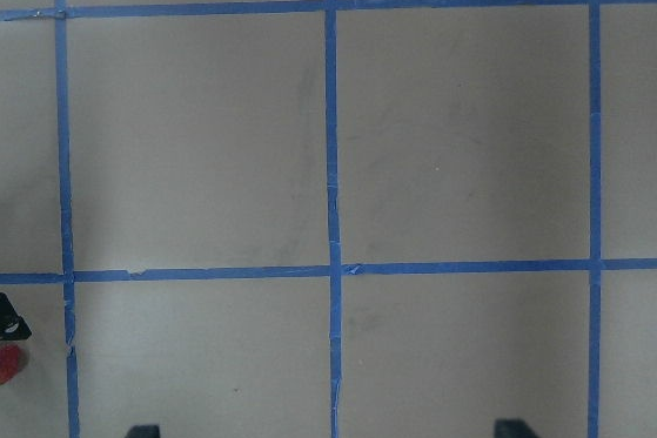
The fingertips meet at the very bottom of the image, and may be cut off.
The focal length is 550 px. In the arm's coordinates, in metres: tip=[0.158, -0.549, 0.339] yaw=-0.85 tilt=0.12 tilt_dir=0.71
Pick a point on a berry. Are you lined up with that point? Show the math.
Berry: pixel (0, 365)
Where the gripper would land: (300, 307)
Error right in the picture ≈ -0.264 m
Error up in the picture ≈ -0.041 m
Picture right, in the arm's axes = (cos(yaw), sin(yaw)) = (cos(-0.85), sin(-0.85)) = (0.660, -0.751)
Picture up, in the arm's axes = (-sin(yaw), cos(yaw)) = (0.751, 0.660)
Move = error right × picture right + error up × picture up = -0.264 × (0.660, -0.751) + (-0.041) × (0.751, 0.660) = (-0.205, 0.171) m
Goal = tip + move = (0.158, -0.549) + (-0.205, 0.171) = (-0.047, -0.378) m
Length of the move = √((-0.205)² + 0.171²) = 0.267 m
Lined up (within 0.02 m)? 0.267 ≥ 0.02, so no
